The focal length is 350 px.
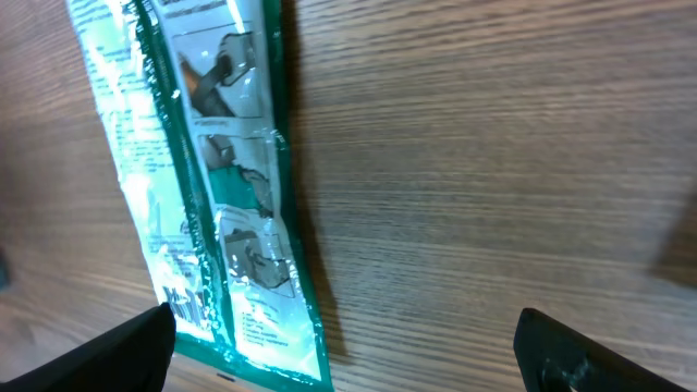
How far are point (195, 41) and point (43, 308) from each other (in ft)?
1.364

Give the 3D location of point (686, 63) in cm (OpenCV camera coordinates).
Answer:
(10.1, -3.9, 10.3)

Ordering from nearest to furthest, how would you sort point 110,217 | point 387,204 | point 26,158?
point 387,204 < point 110,217 < point 26,158

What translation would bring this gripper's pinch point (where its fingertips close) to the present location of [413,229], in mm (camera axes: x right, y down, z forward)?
(31, -19, 66)

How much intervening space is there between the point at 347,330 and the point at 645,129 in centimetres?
16.4

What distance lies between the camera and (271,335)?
0.206m

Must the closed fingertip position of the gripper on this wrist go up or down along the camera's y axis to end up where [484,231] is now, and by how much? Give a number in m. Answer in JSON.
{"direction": "up", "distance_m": 0.020}

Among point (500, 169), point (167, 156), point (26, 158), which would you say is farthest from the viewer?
point (26, 158)

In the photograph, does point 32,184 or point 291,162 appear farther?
point 32,184

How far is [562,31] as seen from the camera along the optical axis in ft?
0.368

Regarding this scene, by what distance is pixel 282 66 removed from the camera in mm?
157

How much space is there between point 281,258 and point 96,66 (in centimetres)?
14.6

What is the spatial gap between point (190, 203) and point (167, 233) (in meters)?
0.035

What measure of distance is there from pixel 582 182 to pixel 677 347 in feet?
0.245

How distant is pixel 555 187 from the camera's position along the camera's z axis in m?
0.130

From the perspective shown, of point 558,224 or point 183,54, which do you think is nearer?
point 558,224

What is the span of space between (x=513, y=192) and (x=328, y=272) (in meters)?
0.103

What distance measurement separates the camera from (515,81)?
12.3cm

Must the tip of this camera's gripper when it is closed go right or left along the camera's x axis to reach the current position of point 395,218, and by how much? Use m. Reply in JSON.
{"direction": "right", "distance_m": 0.024}

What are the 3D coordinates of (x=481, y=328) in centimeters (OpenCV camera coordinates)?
(6.4, 6.3, 16.5)

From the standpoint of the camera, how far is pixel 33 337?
0.449 metres

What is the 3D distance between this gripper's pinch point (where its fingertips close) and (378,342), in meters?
0.113

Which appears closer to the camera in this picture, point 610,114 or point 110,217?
point 610,114

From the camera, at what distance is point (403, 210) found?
0.524 feet

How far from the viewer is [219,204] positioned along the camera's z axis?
0.189 m

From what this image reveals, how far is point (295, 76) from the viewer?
15.8 cm

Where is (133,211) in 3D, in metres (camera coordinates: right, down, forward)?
(-0.135, 0.011, 0.225)
